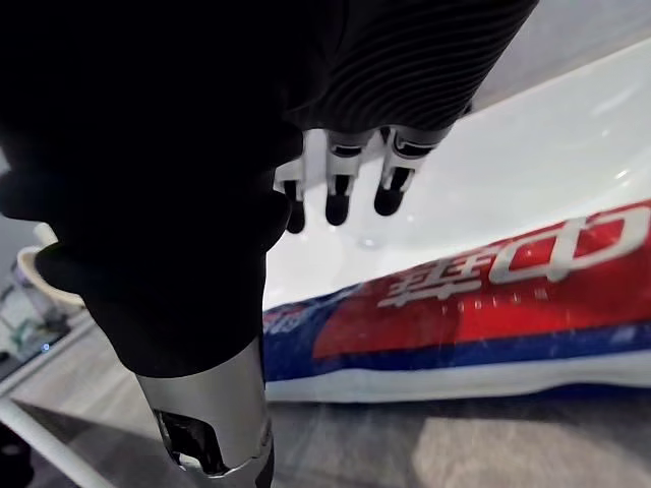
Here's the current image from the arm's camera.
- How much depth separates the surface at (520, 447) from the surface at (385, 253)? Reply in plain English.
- Depth difference is 314 mm.
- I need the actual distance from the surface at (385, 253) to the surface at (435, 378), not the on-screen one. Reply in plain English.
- Straight line: 320 mm.
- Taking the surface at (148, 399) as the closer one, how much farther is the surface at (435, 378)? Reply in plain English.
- About 26 mm further away.
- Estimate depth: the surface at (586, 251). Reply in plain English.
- About 82 mm.
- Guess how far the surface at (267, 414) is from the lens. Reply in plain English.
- Looks like 77 mm.
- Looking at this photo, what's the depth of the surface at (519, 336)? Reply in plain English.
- Approximately 82 mm.
